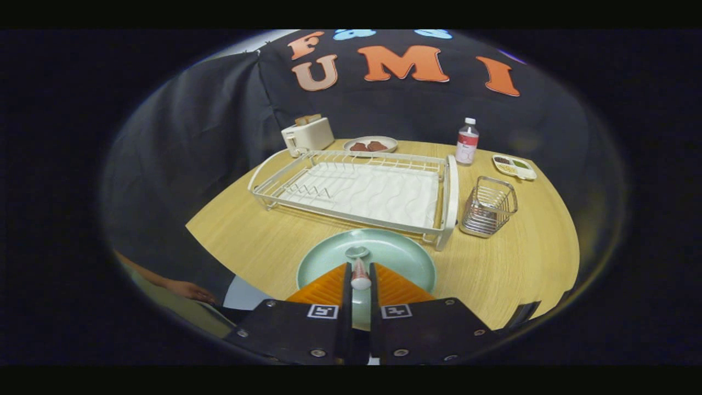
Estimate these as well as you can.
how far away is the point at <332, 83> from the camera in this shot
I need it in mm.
Looks like 644mm.
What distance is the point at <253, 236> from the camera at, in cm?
I'd say 35.5cm.
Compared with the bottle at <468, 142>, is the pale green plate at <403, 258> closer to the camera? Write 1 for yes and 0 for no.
1
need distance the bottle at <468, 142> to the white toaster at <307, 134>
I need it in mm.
I get 527mm.
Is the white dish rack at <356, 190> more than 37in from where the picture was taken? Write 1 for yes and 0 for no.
0
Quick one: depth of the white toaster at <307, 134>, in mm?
Around 585mm.
